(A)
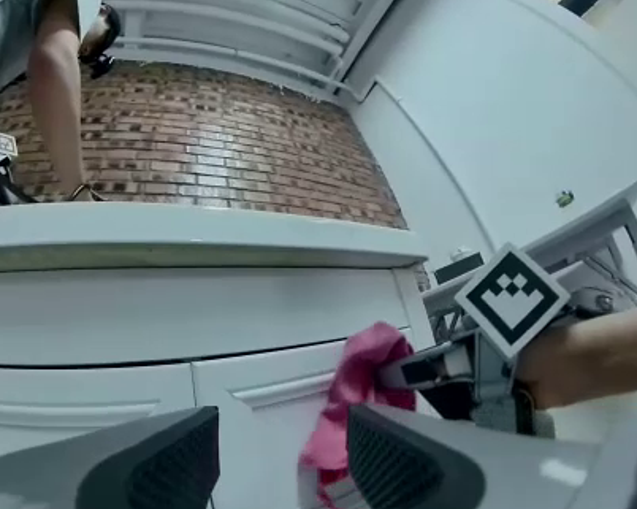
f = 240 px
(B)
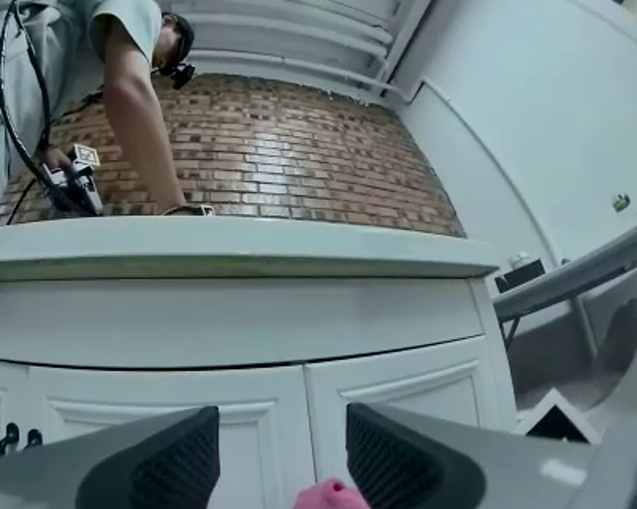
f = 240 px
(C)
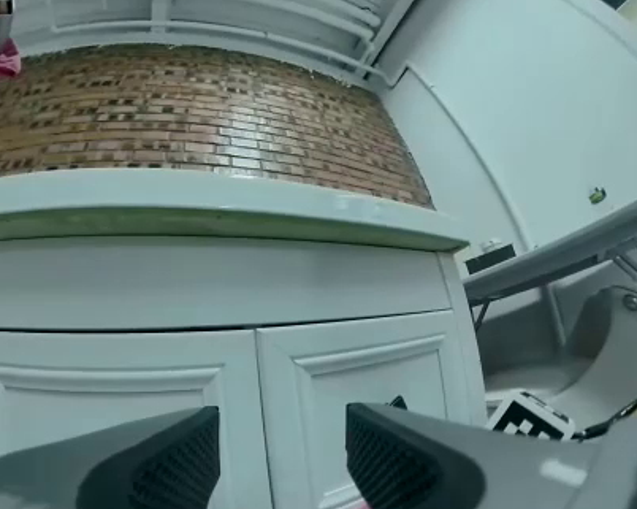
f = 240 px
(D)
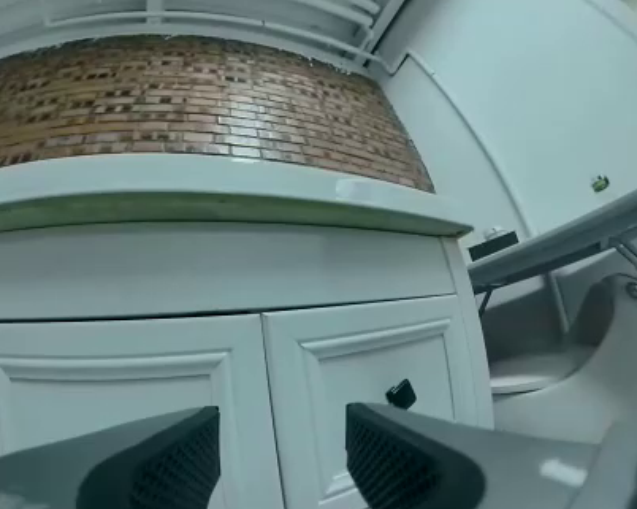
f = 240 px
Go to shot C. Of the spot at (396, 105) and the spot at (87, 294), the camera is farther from the spot at (396, 105).
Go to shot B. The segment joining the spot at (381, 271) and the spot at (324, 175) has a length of 0.899 m.
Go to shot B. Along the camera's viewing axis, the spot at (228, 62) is 1.340 m out.
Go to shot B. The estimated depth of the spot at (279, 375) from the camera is 0.209 m.
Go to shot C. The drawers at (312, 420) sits 0.193 m from the camera.
